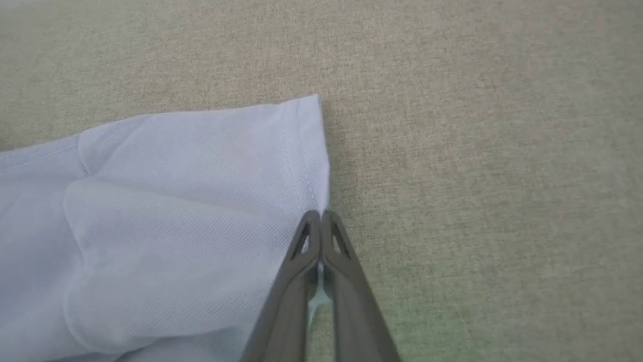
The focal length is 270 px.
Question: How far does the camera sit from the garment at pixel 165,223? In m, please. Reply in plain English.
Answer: 0.111 m from the camera.

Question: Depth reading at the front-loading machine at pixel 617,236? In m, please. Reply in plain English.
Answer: The camera can't see the front-loading machine from here.

